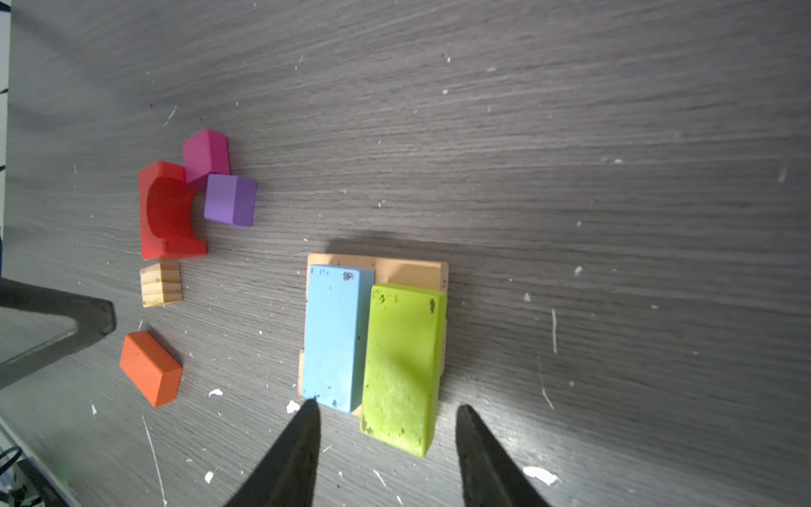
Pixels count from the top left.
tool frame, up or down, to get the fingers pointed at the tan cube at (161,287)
down
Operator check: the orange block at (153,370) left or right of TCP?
left
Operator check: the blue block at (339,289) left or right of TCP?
left
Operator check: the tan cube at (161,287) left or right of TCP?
left
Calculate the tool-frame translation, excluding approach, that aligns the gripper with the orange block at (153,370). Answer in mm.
179 left, 85 down
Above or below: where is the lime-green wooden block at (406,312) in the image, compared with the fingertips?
above
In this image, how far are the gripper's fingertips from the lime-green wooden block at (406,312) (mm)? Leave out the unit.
37
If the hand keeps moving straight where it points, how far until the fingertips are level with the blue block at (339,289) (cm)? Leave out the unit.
5
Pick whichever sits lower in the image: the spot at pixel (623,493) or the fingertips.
the spot at pixel (623,493)
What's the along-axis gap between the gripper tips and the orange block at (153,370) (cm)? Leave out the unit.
10
